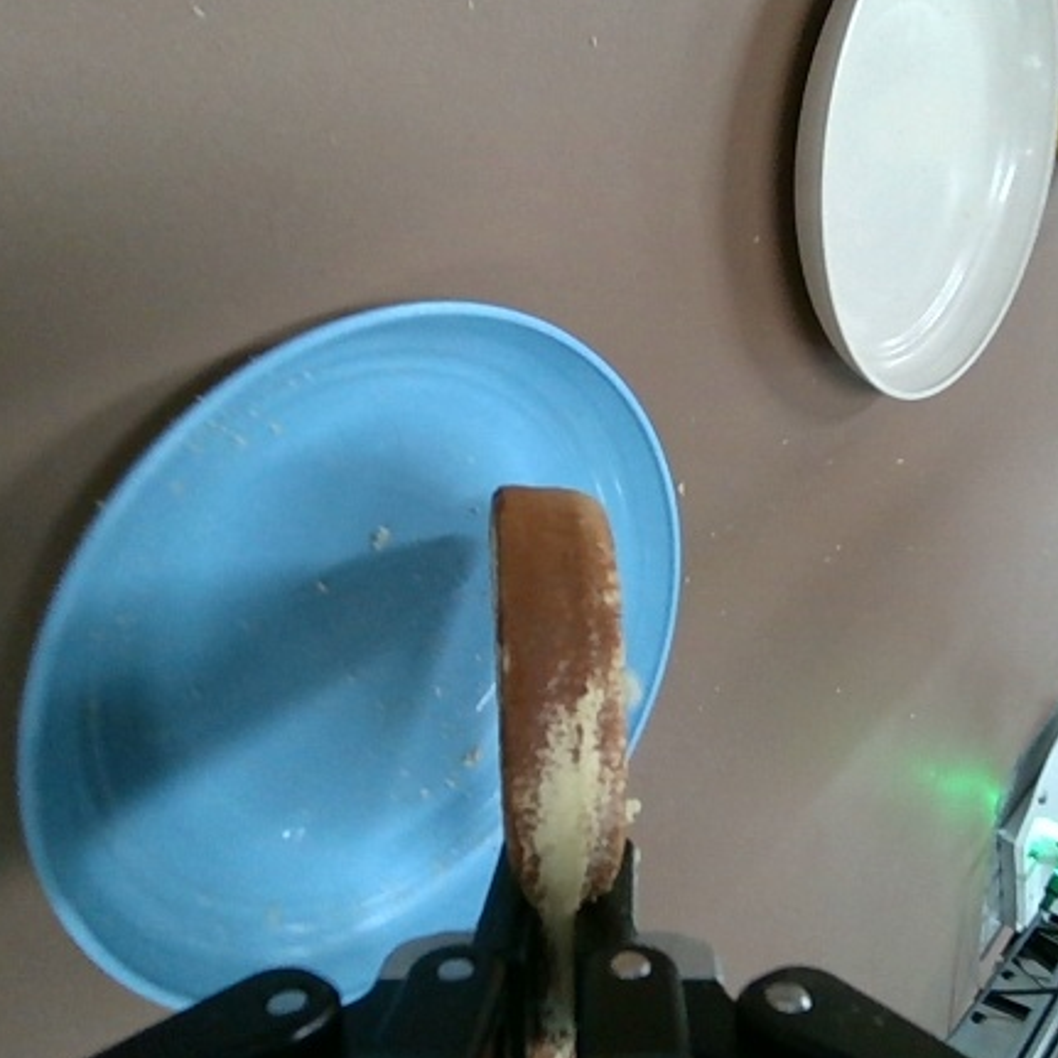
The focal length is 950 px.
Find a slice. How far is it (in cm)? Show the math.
Location: (560, 695)
Edges: (554, 490), (573, 993)
Size in pixels = sqrt((573 - 554)^2 + (993 - 490)^2) = 503 px
True size: about 7.7 cm
Distance from the camera = focal length * true size / size in pixels = 950 * 7.7 / 503 = 14.5 cm
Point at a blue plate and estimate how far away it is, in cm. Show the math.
Location: (246, 668)
Edges: (75, 942), (605, 363)
Size in pixels = sqrt((605 - 75)^2 + (942 - 363)^2) = 785 px
True size: about 19.4 cm
Distance from the camera = focal length * true size / size in pixels = 950 * 19.4 / 785 = 23.5 cm
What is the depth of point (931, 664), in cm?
59.0
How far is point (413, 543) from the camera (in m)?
0.268
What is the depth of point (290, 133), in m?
0.218
